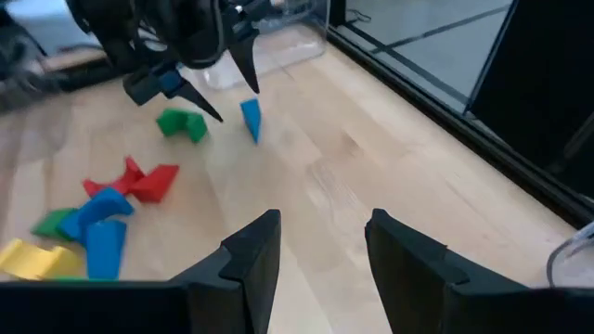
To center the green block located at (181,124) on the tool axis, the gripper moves 18.0 centimeters to the left and 3.8 centimeters down.
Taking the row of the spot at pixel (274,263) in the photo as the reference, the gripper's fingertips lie above it.
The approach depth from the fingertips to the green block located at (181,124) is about 32.9 centimeters.
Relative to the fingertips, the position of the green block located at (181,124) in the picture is higher.
